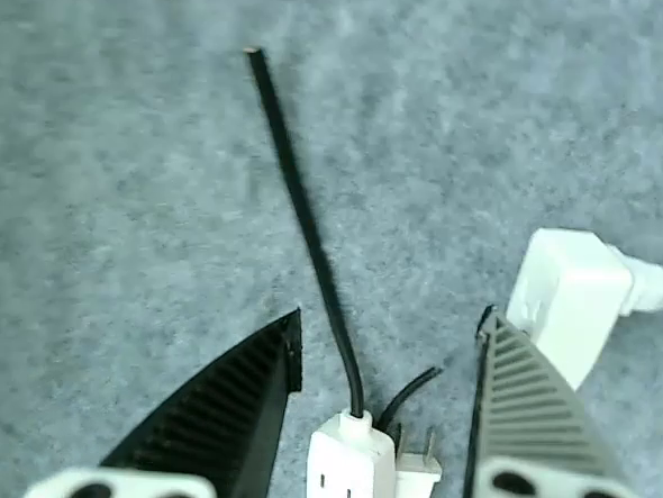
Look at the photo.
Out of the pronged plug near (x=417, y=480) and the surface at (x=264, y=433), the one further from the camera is the pronged plug near (x=417, y=480).
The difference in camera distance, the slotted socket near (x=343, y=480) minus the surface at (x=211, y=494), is 106 mm.
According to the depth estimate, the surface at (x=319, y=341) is 181 mm from the camera.
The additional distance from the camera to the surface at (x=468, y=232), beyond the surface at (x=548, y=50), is 23 mm.
